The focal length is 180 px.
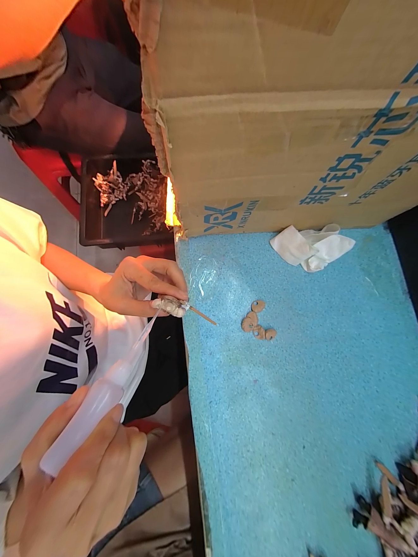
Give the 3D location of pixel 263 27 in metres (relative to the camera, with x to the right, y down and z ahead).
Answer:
(0.028, -0.127, 0.093)

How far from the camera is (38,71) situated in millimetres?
463

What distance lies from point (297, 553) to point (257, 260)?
433 millimetres

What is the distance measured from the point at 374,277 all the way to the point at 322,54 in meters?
0.36

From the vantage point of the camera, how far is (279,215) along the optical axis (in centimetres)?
28.1

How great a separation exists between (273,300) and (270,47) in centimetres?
29.1

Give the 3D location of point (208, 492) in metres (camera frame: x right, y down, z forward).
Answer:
(-0.001, 0.319, 0.275)

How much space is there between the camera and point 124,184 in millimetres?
667

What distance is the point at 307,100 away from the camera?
0.13 m

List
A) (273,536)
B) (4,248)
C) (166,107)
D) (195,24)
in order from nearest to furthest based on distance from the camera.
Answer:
(195,24), (166,107), (4,248), (273,536)

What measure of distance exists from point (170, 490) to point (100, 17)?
6.047ft

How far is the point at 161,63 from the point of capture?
0.337ft

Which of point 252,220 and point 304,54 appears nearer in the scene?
point 304,54

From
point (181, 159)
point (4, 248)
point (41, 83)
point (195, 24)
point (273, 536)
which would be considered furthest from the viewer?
point (41, 83)

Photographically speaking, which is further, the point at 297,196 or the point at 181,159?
the point at 297,196

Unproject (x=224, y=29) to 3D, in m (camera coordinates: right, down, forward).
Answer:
(0.008, -0.126, 0.093)

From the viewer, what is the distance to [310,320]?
321 millimetres

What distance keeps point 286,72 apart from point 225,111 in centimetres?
4.0

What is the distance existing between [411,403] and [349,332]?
139 millimetres

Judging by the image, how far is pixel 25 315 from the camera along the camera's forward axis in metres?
0.19

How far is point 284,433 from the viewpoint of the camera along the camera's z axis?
290 millimetres

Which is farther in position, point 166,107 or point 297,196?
point 297,196

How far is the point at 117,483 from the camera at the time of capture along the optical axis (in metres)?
0.12
